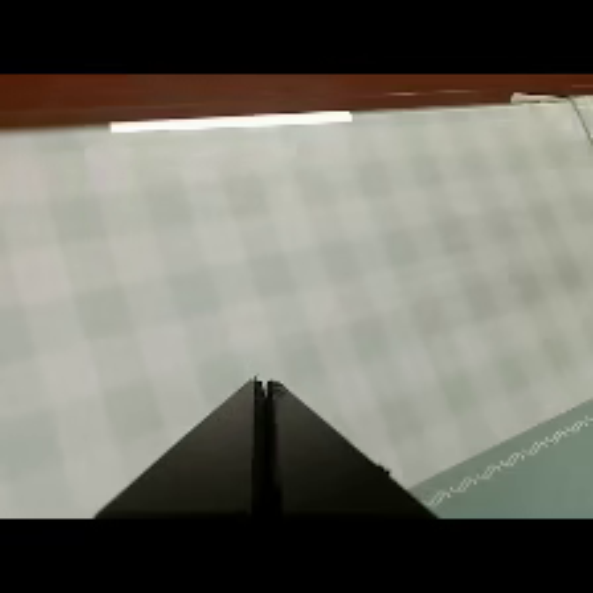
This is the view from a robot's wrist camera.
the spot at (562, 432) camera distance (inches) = 25.5
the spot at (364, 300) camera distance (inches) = 23.6
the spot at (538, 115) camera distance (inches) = 31.9
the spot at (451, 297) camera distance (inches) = 25.5
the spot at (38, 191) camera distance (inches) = 19.6
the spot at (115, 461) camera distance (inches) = 18.3
